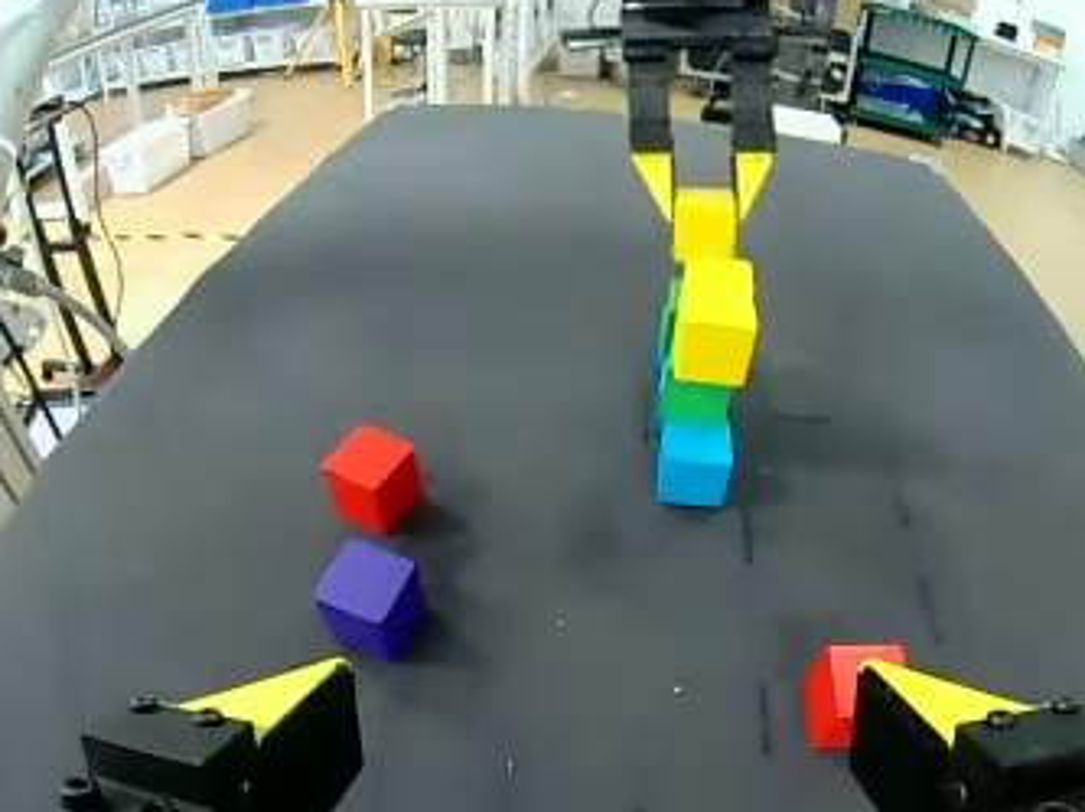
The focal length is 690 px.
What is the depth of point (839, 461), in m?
0.349
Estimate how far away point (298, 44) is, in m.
3.602
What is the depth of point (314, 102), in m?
3.130
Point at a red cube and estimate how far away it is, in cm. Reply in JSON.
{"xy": [373, 471], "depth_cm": 27.3}
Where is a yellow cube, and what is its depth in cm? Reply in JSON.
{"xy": [715, 321], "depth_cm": 27.2}
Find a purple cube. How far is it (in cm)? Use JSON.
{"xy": [373, 601], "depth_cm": 22.6}
